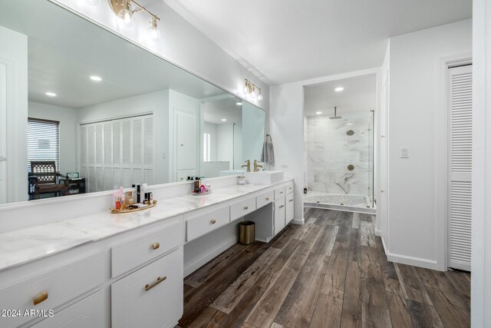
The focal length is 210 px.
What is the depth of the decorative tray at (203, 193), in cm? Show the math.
Opposite edges: (192, 194), (211, 192)
True size ~ 18.5 cm
Apparent size = sqrt((211 - 192)**2 + (194 - 192)**2) = 19 px
Distance from the camera = focal length * true size / apparent size = 210 * 18.5 / 19 = 204.5 cm
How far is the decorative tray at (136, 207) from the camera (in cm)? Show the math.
Opposite edges: (110, 211), (156, 204)
True size ~ 30.4 cm
Apparent size = sqrt((156 - 110)**2 + (211 - 204)**2) = 47 px
Distance from the camera = focal length * true size / apparent size = 210 * 30.4 / 47 = 135.8 cm
